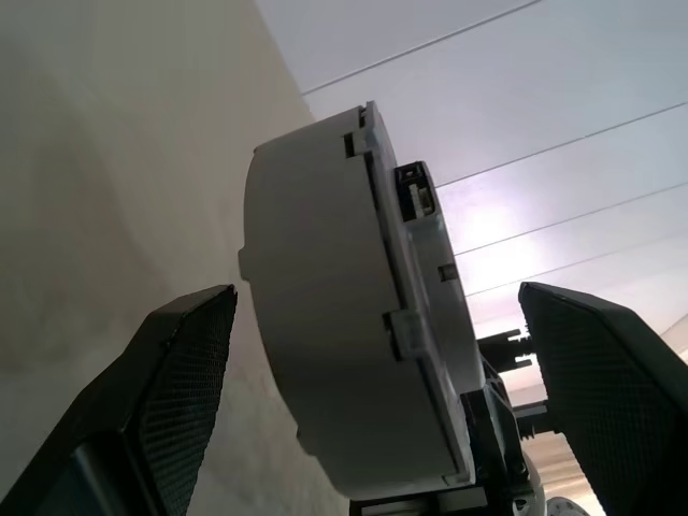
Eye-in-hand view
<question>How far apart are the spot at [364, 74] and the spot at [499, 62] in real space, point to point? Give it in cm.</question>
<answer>Roughly 20.8 centimetres.</answer>
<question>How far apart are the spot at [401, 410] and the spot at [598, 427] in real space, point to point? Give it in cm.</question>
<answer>Roughly 3.5 centimetres.</answer>
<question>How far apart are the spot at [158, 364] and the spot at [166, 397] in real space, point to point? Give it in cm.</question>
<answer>Roughly 0.5 centimetres.</answer>
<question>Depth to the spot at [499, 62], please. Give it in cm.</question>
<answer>Maybe 64.4 centimetres.</answer>
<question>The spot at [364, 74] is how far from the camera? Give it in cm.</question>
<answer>That's 64.6 centimetres.</answer>
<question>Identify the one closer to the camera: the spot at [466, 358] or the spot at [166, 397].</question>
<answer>The closer one is the spot at [166, 397].</answer>
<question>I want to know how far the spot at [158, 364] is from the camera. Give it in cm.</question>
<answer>Roughly 6.5 centimetres from the viewpoint.</answer>
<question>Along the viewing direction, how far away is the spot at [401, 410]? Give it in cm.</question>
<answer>Approximately 8.2 centimetres.</answer>
